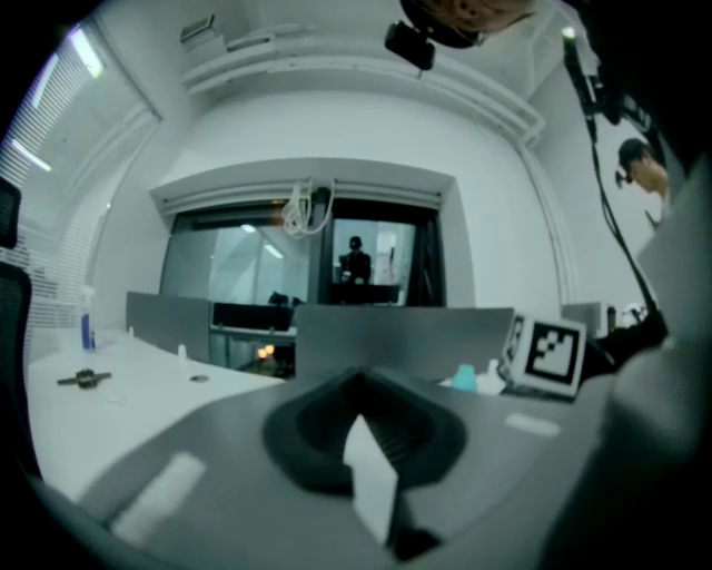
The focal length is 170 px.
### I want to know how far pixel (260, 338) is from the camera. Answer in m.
1.326 m

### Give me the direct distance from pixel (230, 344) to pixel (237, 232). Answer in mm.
1117 mm

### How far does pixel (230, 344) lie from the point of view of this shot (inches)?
54.6 in

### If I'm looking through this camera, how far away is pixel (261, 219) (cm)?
118.6 cm

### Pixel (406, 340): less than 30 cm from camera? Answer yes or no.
no

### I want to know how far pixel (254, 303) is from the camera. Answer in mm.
1328 mm

